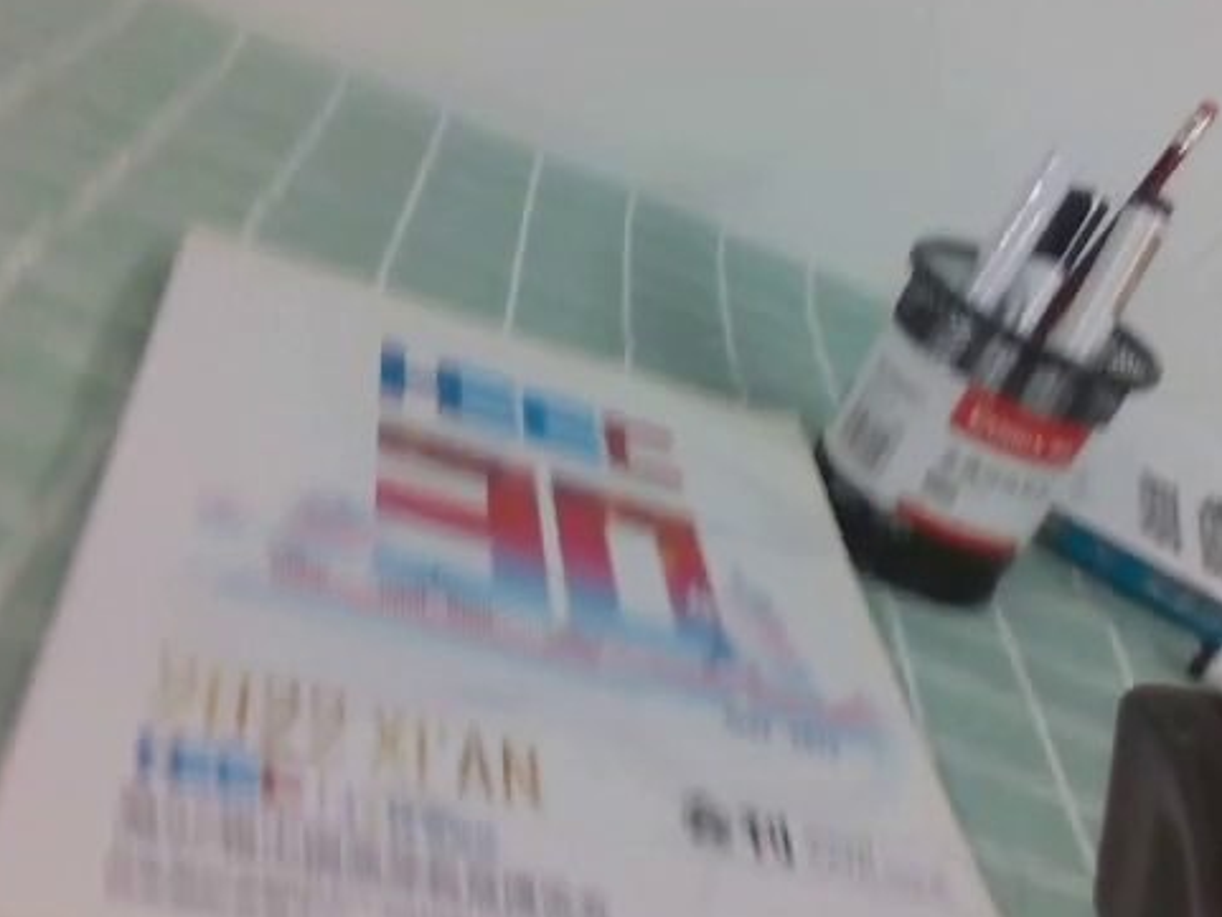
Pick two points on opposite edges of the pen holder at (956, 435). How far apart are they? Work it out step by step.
True size: about 9.9 cm
Edges: (889, 582), (1023, 337)
Apparent size = sqrt((1023 - 889)^2 + (582 - 337)^2) = 279 px
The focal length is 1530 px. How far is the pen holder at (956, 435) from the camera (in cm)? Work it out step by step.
Depth = focal length * true size / apparent size = 1530 * 9.9 / 279 = 54.3 cm
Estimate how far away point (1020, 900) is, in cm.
41.5
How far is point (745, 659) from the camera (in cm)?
42.1
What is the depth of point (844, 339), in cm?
75.8
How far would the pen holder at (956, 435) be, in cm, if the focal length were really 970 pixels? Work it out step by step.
Depth = focal length * true size / apparent size = 970 * 9.9 / 279 = 34.4 cm
